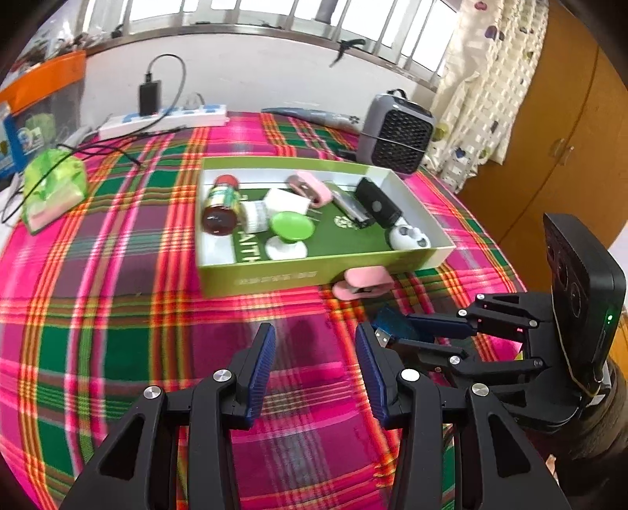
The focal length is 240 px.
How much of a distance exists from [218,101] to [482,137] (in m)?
0.959

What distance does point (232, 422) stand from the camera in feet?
0.210

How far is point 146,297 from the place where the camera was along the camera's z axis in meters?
0.143

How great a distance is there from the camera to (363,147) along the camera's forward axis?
1.073 feet

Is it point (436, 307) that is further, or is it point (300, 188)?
point (300, 188)

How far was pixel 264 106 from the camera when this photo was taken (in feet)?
1.769

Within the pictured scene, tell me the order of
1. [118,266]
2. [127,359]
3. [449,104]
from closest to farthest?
[127,359] < [118,266] < [449,104]

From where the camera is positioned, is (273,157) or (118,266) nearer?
(118,266)

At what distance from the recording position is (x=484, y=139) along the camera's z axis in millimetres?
699

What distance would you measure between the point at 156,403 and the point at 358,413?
12.1cm

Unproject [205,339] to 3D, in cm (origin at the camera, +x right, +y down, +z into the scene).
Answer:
(-6.9, 4.7, 14.0)

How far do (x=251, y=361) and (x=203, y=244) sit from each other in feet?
0.425

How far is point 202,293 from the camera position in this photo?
158 mm

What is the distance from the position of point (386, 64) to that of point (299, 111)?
1.273ft

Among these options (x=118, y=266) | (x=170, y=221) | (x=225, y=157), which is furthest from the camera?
(x=225, y=157)

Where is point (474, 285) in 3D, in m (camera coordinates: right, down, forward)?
(0.197, 0.023, 0.248)

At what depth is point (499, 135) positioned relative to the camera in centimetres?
67.7

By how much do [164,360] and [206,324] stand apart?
1.52 inches

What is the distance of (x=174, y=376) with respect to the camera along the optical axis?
0.388ft

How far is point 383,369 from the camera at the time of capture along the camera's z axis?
0.264 ft

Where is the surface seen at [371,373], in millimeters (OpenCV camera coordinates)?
(22, 41, 85)

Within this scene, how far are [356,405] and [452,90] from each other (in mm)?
818
